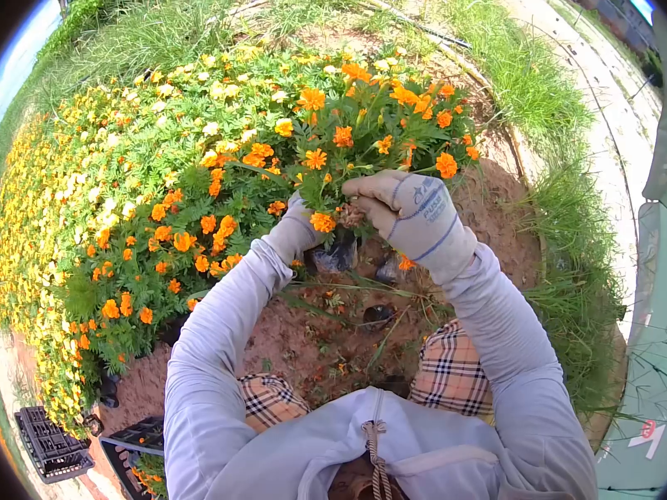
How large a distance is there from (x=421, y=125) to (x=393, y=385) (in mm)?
621

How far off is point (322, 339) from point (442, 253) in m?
0.51

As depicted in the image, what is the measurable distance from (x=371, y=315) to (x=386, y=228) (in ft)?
1.43

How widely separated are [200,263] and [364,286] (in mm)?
410

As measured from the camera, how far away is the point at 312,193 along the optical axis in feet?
0.93

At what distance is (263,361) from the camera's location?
645mm

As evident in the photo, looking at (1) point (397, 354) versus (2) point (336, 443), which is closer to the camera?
(2) point (336, 443)

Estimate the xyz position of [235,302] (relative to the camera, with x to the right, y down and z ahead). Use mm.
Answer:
(-121, 64, 296)

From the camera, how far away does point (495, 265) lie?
0.21 metres

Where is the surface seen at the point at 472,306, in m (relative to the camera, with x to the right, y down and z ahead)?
(0.138, 0.056, 0.226)

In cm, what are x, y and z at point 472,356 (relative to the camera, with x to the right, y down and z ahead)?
(19.5, 14.9, 30.2)

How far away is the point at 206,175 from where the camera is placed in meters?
0.46

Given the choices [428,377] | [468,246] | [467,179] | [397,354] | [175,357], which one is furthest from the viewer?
[467,179]

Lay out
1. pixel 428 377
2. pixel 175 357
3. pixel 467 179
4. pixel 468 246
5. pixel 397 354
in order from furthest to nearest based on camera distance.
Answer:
1. pixel 467 179
2. pixel 397 354
3. pixel 428 377
4. pixel 175 357
5. pixel 468 246

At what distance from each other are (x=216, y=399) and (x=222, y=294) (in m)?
0.13

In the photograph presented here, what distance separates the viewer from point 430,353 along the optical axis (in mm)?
364

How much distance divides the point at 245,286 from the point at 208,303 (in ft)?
0.18

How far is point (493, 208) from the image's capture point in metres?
0.73

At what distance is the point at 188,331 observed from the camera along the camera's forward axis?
0.893 ft

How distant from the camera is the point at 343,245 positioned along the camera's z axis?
37.0cm

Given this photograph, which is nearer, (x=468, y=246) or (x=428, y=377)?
(x=468, y=246)

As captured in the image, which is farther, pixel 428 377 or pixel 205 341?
pixel 428 377

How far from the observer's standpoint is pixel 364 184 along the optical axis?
225mm
